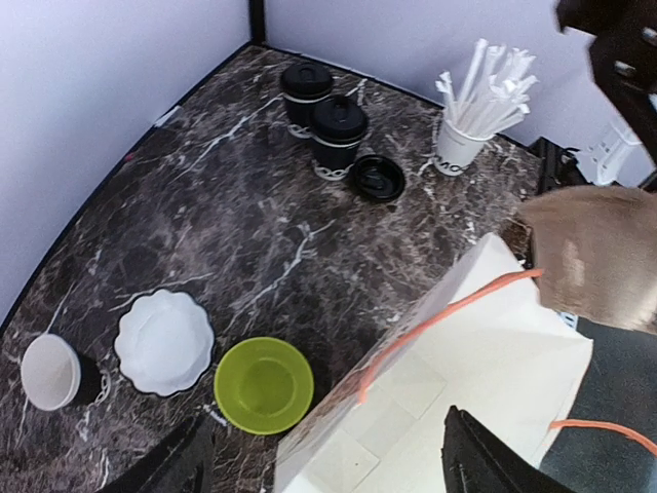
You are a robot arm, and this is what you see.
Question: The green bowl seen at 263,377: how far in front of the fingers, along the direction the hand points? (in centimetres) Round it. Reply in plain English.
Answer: The forward distance from the fingertips along the gripper's pointing direction to the green bowl seen at 263,377 is 25 centimetres.

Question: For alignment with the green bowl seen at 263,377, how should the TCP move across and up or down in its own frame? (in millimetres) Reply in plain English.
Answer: To line the gripper up with the green bowl seen at 263,377 in its own frame, it should move 74 millimetres left and 225 millimetres down.

